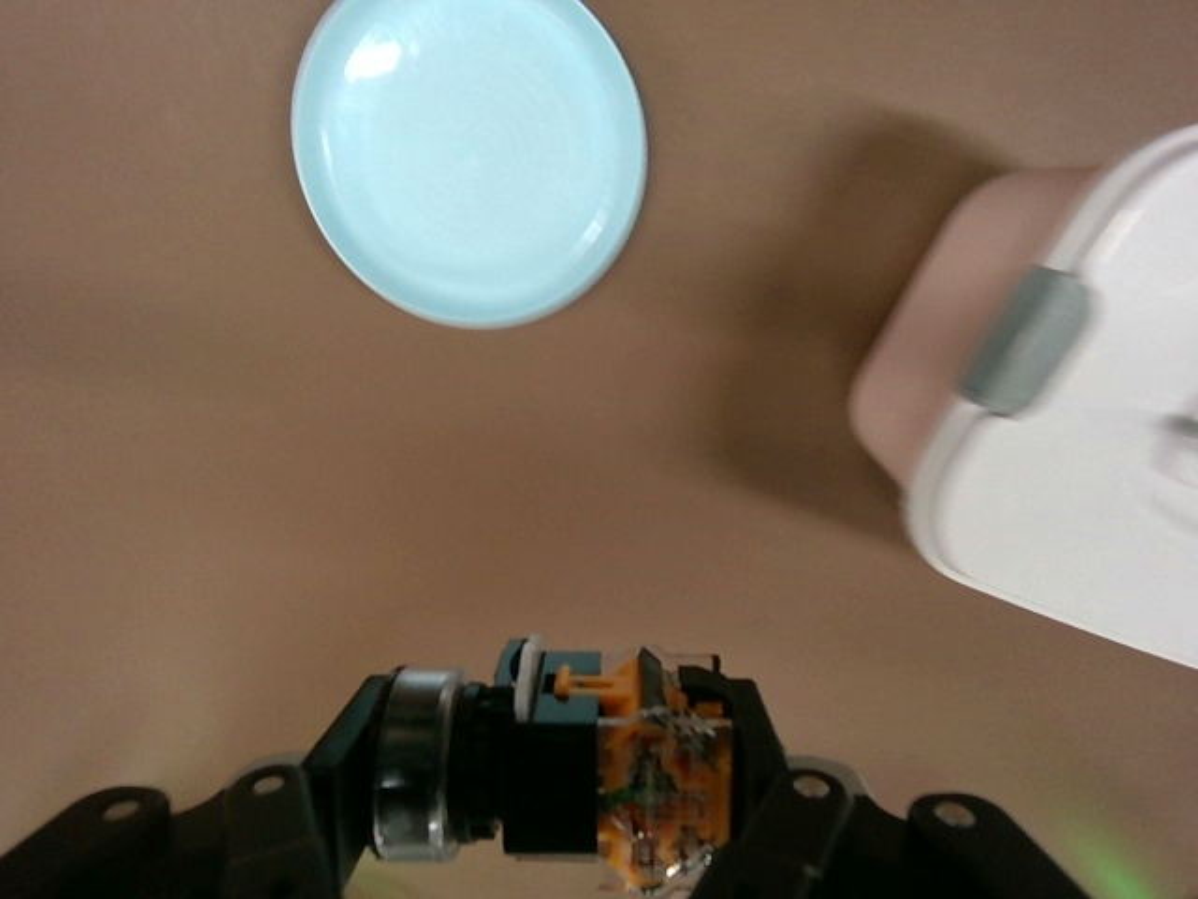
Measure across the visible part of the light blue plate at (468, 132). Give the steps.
Physical span ~ 18.9 cm
Edge pixels: (296, 163), (646, 163)
Apparent span = 646 - 296 = 350 px
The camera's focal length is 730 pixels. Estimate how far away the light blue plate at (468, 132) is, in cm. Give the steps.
Distance from the camera = focal length * physical span / apparent span = 730 * 18.9 / 350 = 39.4 cm
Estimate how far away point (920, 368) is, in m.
0.400
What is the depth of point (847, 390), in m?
0.494
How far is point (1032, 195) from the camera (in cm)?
37.0
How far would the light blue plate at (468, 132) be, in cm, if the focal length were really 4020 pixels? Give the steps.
Distance from the camera = focal length * physical span / apparent span = 4020 * 18.9 / 350 = 217.1 cm
